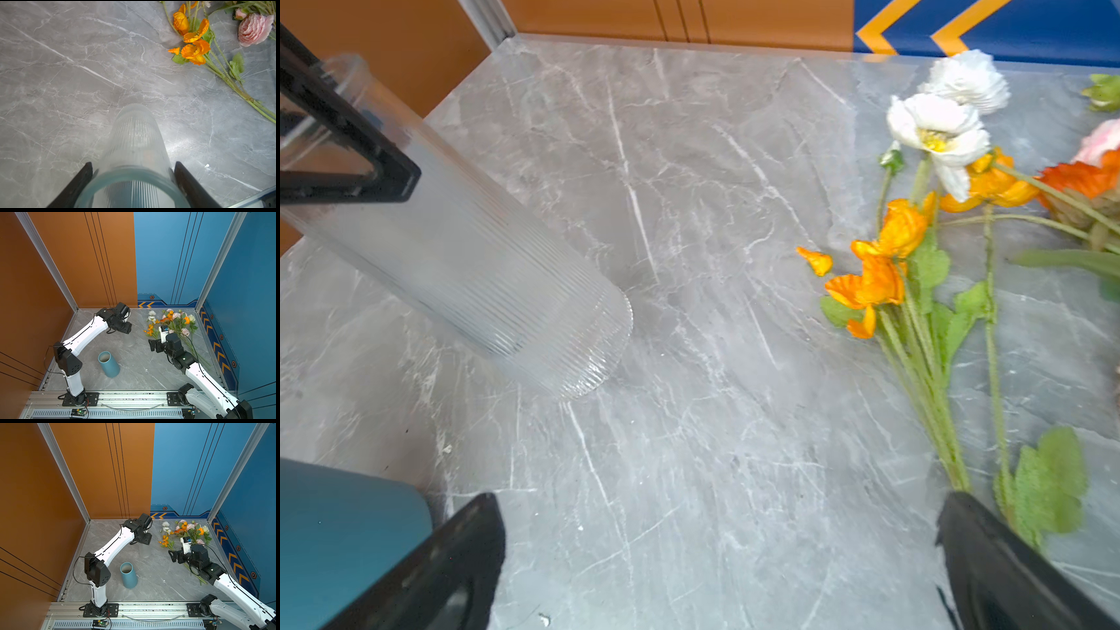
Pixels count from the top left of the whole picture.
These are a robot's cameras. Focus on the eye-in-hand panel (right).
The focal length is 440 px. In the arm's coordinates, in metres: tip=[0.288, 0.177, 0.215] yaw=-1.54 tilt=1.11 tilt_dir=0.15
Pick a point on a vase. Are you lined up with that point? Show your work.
Vase: at (462, 250)
Spot straight below the gripper: (798, 570)
Error right in the picture ~ -0.134 m
Error up in the picture ~ 0.116 m
Picture right, in the arm's axes = (cos(yaw), sin(yaw)) = (cos(-1.54), sin(-1.54)) = (0.031, -1.000)
Picture up, in the arm's axes = (-sin(yaw), cos(yaw)) = (1.000, 0.031)
Move = error right * picture right + error up * picture up = -0.134 * (0.031, -1.000) + 0.116 * (1.000, 0.031) = (0.112, 0.138) m
Target = tip + move = (0.288, 0.177) + (0.112, 0.138) = (0.400, 0.315) m
Distance to move = sqrt(0.112**2 + 0.138**2) = 0.178 m
Lined up (within 0.02 m)? 0.178 >= 0.02, so no
